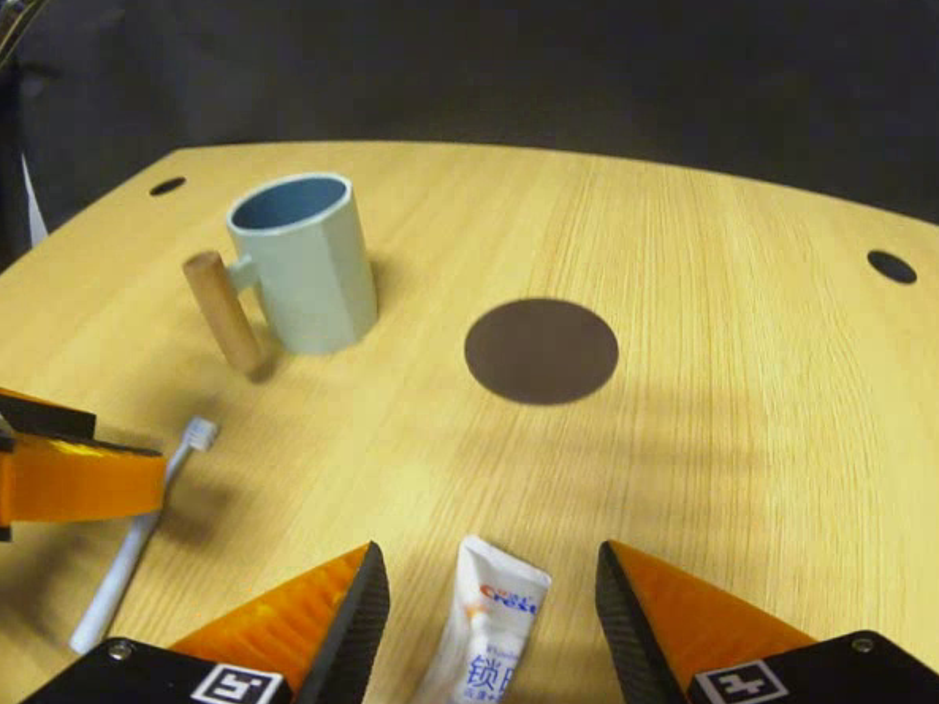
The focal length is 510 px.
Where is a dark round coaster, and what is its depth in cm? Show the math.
Location: (539, 339)
Opposite edges: (466, 352), (616, 352)
Span in pixels = 616 - 466 = 150 px
Actual span ~ 8.6 cm
Depth = focal length * actual span / span in pixels = 510 * 8.6 / 150 = 29.2 cm
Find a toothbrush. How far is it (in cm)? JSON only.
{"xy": [201, 431], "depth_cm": 24.3}
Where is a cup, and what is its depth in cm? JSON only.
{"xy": [293, 244], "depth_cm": 23.6}
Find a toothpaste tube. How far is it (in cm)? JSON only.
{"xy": [498, 584], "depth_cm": 17.7}
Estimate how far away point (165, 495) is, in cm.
21.8
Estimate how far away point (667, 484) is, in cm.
21.8
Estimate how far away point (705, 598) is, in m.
0.104
